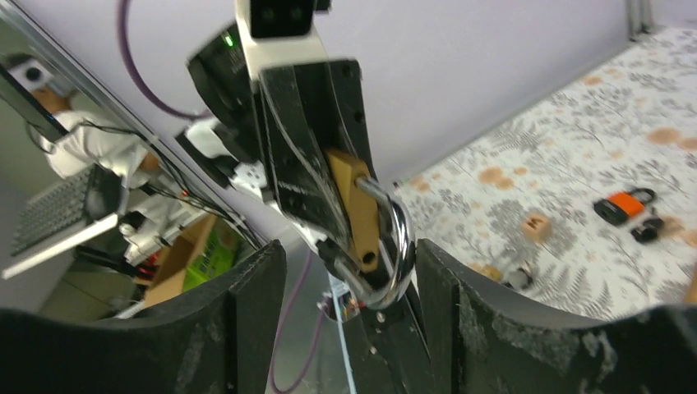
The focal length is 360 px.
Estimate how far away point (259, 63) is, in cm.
23.2
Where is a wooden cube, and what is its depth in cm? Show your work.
Position in the image: (536, 227)
Endpoints: (536, 213), (536, 241)
Size in the image = 241 - 213 = 28 px
Physical size: about 4.2 cm
Depth = focal length * physical size / size in the image = 360 * 4.2 / 28 = 54.0 cm
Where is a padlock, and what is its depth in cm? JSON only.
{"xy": [623, 205], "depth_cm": 48.7}
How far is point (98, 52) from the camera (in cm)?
64.0
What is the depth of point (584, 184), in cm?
56.7
